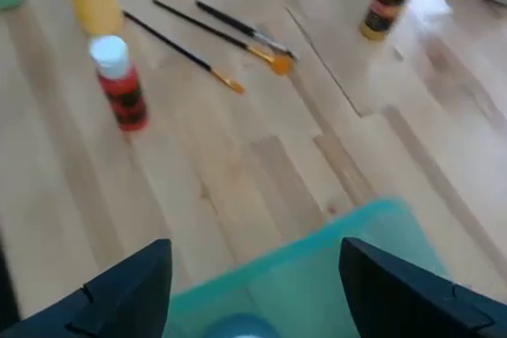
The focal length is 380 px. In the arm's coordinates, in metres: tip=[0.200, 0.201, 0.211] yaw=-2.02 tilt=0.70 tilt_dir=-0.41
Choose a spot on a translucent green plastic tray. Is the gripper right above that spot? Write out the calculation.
Translucent green plastic tray: pixel (283, 288)
Spot straight below the gripper: (248, 304)
Gap right in the image ≈ 0.030 m
Gap up in the image ≈ 0.013 m
Image right, in the arm's axes = (cos(yaw), sin(yaw)) = (cos(-2.02), sin(-2.02)) = (-0.434, -0.901)
Image up, in the arm's axes = (-sin(yaw), cos(yaw)) = (0.901, -0.434)
Move = gap right · image right + gap up · image up = 0.030 · (-0.434, -0.901) + 0.013 · (0.901, -0.434) = (-0.001, -0.033) m
Goal = tip + move = (0.200, 0.201) + (-0.001, -0.033) = (0.199, 0.168) m
Distance to move = √((-0.001)² + (-0.033)²) = 0.033 m
Lined up (within 0.02 m)? 0.033 ≥ 0.02, so no
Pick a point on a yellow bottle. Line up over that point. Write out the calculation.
Yellow bottle: pixel (98, 11)
Spot straight below the gripper: (248, 304)
Gap right in the image ≈ -0.152 m
Gap up in the image ≈ 0.286 m
Image right, in the arm's axes = (cos(yaw), sin(yaw)) = (cos(-2.02), sin(-2.02)) = (-0.434, -0.901)
Image up, in the arm's axes = (-sin(yaw), cos(yaw)) = (0.901, -0.434)
Move = gap right · image right + gap up · image up = -0.152 · (-0.434, -0.901) + 0.286 · (0.901, -0.434) = (0.324, 0.013) m
Goal = tip + move = (0.200, 0.201) + (0.324, 0.013) = (0.524, 0.214) m
Distance to move = √(0.324² + 0.013²) = 0.324 m
Lined up to begin with (within 0.02 m)? 0.324 ≥ 0.02, so no
